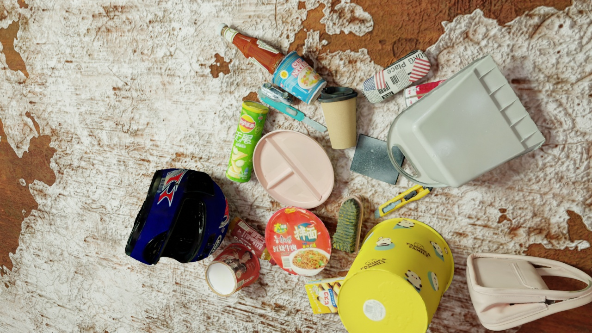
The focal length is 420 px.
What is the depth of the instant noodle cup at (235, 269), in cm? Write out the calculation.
Edge pixels: (213, 291), (252, 252)
Actual size parallel to the image plane ≈ 16.2 cm
Size in pixels = √((252 - 213)² + (291 - 252)²) = 55 px
Distance from the camera = focal length · actual size / size in pixels = 420 · 16.2 / 55 = 123.7 cm
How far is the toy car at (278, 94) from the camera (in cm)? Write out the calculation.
Edge pixels: (261, 86), (292, 102)
Actual size parallel to the image plane ≈ 9.0 cm
Size in pixels = √((292 - 261)² + (102 - 86)²) = 35 px
Distance from the camera = focal length · actual size / size in pixels = 420 · 9.0 / 35 = 108.0 cm
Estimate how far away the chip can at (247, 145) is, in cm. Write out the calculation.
Edge pixels: (256, 101), (236, 182)
Actual size parallel to the image plane ≈ 22.3 cm
Size in pixels = √((256 - 236)² + (182 - 101)²) = 83 px
Distance from the camera = focal length · actual size / size in pixels = 420 · 22.3 / 83 = 112.8 cm
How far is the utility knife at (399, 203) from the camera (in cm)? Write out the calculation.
Edge pixels: (374, 216), (432, 187)
Actual size parallel to the image plane ≈ 15.6 cm
Size in pixels = √((432 - 374)² + (216 - 187)²) = 65 px
Distance from the camera = focal length · actual size / size in pixels = 420 · 15.6 / 65 = 100.8 cm
